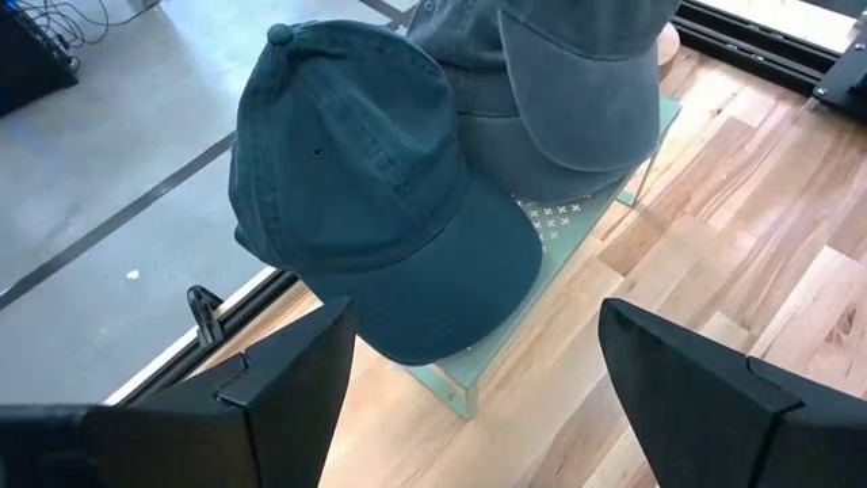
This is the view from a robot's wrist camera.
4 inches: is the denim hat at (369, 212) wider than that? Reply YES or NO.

YES

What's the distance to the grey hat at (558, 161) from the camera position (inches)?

approximately 13.2 inches

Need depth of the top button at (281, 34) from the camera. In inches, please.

approximately 10.1 inches

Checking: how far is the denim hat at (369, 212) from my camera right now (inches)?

approximately 10.6 inches

